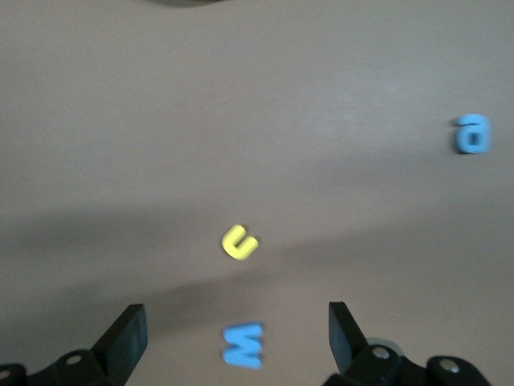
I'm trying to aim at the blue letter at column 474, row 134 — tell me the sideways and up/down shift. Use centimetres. 20.0 to the right / 9.9 up
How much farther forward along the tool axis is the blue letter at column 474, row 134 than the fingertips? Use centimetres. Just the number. 11.5
